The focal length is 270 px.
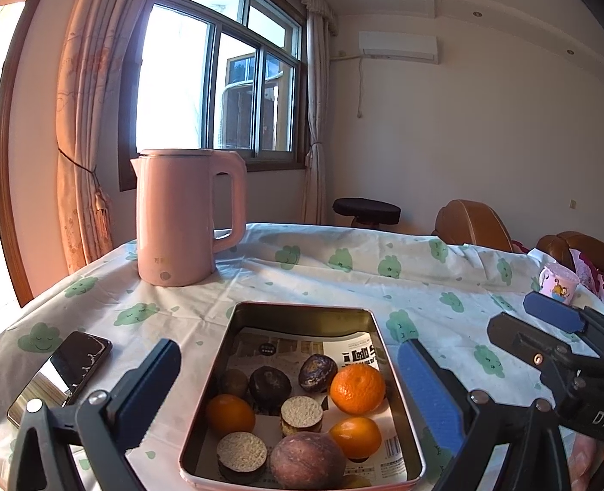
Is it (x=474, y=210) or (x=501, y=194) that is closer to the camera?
(x=474, y=210)

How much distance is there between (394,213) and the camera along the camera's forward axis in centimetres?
210.2

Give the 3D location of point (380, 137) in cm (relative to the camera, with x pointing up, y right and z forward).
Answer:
(108.4, 78.7, 238.6)

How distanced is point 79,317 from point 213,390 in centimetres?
24.4

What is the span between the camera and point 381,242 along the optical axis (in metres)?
0.498

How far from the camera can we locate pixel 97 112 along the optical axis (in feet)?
1.978

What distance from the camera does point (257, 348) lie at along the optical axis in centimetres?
26.5

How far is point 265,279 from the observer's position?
424mm

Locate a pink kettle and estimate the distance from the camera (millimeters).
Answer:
(187, 217), 370 millimeters

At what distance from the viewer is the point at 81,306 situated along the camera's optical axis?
0.862ft

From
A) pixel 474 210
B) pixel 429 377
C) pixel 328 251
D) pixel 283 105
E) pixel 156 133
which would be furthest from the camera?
pixel 283 105

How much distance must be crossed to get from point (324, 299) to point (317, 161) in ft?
7.209

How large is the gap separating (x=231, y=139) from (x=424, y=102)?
186.5 centimetres

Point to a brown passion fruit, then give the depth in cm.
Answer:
(308, 460), 11.3 cm

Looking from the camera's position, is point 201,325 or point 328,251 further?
point 328,251

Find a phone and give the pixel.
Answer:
(61, 374)

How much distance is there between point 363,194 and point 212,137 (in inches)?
65.27

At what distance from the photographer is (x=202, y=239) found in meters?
0.401

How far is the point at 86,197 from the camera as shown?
0.659 meters

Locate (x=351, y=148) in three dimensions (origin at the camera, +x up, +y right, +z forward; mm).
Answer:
(988, 504, 2532)
